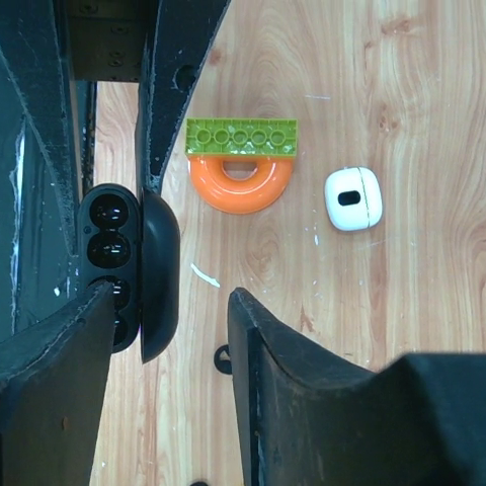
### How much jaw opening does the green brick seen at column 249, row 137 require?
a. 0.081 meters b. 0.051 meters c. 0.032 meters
c.

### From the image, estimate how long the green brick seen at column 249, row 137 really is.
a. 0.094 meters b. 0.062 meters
a.

